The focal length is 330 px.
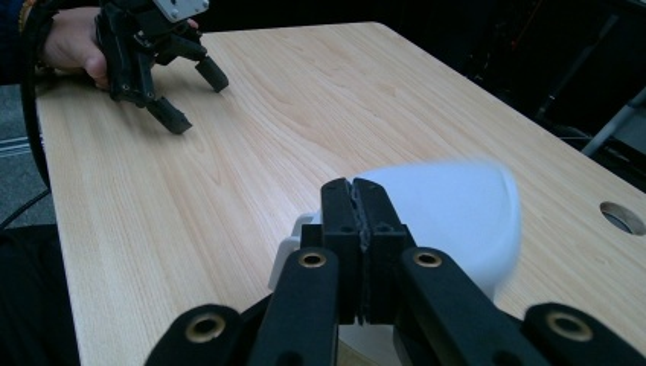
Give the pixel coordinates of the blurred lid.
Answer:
(457, 212)

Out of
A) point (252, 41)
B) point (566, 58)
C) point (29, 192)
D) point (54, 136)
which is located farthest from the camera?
point (566, 58)

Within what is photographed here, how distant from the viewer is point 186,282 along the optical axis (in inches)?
9.49

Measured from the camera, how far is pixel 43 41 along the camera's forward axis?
0.32 meters

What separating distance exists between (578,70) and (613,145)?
1.445 feet

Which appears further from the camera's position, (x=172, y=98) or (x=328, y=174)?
(x=172, y=98)

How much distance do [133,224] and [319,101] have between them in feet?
0.90

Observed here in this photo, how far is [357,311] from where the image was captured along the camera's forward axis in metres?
0.08

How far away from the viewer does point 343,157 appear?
373mm

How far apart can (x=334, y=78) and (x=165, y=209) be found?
31.9 centimetres

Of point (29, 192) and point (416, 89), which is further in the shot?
point (29, 192)

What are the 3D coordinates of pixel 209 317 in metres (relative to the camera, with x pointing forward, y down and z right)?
(0.058, 0.024, -0.020)

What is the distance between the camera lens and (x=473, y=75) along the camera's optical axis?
1972 millimetres

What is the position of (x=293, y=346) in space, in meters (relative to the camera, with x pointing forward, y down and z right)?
(0.049, 0.024, -0.004)

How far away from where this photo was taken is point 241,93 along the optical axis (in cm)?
42.5

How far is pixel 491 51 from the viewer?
1884 millimetres

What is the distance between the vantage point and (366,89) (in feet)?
1.62

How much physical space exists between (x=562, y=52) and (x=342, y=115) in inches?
70.93
